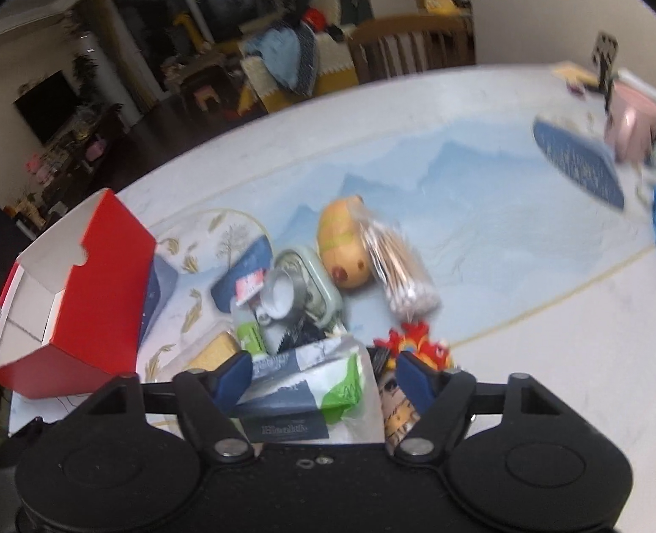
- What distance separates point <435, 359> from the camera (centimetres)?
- Estimated at 20.2 centimetres.
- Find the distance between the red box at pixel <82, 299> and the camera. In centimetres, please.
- Estimated at 23.1 centimetres.
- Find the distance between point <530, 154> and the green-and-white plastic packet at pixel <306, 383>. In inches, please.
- I'd say 14.3 inches.
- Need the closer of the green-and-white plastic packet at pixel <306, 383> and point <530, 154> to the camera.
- It's the green-and-white plastic packet at pixel <306, 383>.
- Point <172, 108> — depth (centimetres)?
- The depth is 331.0 centimetres.
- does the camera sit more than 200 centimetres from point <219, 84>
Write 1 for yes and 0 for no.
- 1
